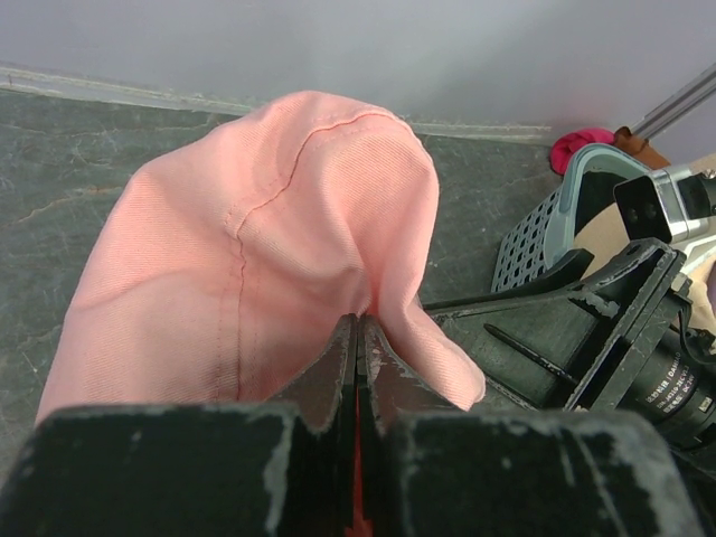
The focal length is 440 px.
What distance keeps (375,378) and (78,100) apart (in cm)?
54.1

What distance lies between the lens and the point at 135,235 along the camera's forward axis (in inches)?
5.78

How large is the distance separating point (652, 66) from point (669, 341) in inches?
23.71

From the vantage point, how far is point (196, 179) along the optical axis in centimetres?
14.9

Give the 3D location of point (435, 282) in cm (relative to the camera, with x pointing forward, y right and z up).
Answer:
(54.9, 8.9, -1.9)

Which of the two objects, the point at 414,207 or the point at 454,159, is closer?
the point at 414,207

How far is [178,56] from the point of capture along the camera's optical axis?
465mm

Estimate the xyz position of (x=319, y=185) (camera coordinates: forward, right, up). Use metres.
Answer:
(0.140, -0.015, 0.026)

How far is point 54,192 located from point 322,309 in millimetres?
412

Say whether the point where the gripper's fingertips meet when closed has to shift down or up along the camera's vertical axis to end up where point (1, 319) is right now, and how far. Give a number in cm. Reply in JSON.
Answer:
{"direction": "down", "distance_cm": 2.6}

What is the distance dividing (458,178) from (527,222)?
0.131 m

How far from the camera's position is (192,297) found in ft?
0.495

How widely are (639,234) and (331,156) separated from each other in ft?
0.703

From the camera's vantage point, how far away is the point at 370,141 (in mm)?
140

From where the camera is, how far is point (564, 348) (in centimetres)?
20.8

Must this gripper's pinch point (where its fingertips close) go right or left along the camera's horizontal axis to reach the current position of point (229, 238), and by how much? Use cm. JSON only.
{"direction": "left", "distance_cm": 4.5}

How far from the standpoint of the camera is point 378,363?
3.95 inches

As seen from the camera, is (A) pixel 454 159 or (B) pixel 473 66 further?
(A) pixel 454 159

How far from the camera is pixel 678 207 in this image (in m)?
0.231

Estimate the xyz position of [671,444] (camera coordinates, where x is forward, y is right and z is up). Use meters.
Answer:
(0.225, 0.160, -0.093)

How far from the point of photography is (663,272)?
7.72 inches

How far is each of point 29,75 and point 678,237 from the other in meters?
0.600

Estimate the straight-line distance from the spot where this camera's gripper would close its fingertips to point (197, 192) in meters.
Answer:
0.071

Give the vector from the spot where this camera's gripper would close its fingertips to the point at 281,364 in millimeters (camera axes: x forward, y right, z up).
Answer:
(5, -27, -15)

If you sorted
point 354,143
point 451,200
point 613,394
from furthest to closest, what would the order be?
point 451,200 > point 613,394 > point 354,143

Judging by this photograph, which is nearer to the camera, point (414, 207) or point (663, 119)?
point (414, 207)

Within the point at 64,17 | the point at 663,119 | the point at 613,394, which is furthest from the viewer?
the point at 663,119
